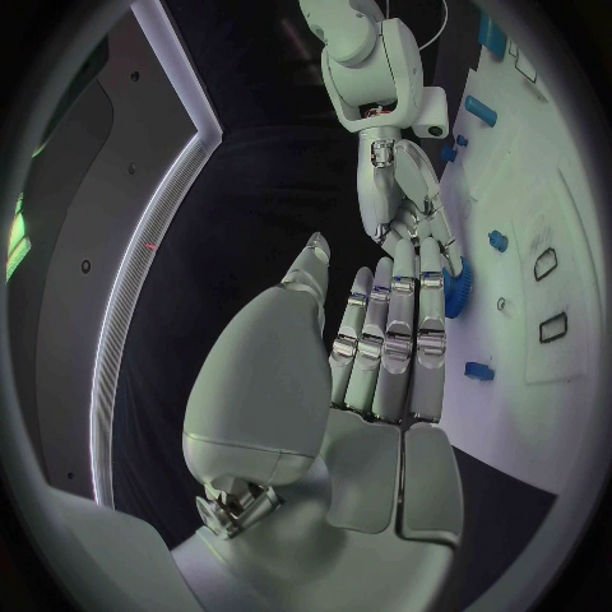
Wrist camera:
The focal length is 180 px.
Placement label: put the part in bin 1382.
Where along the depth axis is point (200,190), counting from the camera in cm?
103.7 cm
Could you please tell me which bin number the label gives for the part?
The label says the part goes in bin 1382.
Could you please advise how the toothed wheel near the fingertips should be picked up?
Grip it gently by opposite sides of its rim, taking care not to press hard on the teeth.
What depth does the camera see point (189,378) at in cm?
68.4 cm
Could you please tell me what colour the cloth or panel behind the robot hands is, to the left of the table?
Black or very dark
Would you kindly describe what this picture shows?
A fisheye view shows two pale robotic hands, one in the foreground and one further back, beside a light-coloured work surface with several small blue parts on it.
